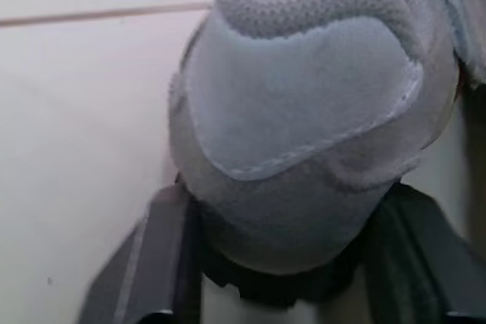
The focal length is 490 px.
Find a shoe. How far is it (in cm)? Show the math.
Location: (313, 92)
Opposite edges: (213, 8), (439, 134)
Size in pixels = √((439 - 213)² + (134 - 8)²) = 259 px
Real size ≈ 3.8 cm
Distance = focal length · real size / size in pixels = 490 · 3.8 / 259 = 7.2 cm
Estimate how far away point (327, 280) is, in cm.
9.6
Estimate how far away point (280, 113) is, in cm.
6.8
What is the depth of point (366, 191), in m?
0.075
